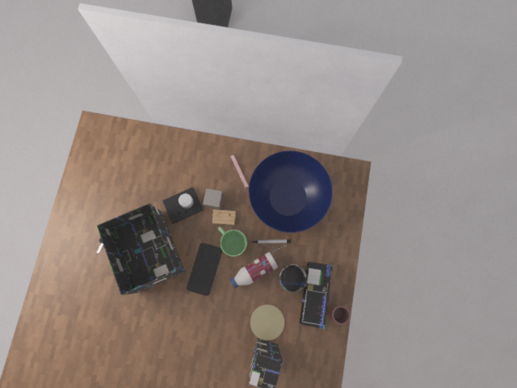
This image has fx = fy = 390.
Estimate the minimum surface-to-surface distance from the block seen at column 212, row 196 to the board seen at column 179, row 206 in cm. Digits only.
0.8
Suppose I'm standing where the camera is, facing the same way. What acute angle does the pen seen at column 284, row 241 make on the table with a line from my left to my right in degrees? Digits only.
1
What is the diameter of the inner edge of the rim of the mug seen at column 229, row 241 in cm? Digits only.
7.1
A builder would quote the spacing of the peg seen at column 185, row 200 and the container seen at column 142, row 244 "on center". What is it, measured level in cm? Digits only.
18.4
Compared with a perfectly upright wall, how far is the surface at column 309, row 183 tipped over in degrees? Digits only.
54
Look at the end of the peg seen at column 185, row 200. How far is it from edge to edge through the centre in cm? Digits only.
3.9
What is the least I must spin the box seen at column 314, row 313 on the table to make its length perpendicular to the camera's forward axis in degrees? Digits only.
81
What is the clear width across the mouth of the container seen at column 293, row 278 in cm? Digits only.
7.0
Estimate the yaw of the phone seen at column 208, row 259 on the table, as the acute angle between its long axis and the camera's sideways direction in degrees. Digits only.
74
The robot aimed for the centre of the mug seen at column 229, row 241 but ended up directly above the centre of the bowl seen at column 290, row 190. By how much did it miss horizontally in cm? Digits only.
21.7
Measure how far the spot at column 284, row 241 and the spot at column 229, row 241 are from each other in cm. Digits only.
16.4
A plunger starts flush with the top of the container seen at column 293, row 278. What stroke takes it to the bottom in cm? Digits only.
9.3
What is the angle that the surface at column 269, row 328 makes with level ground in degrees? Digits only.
0
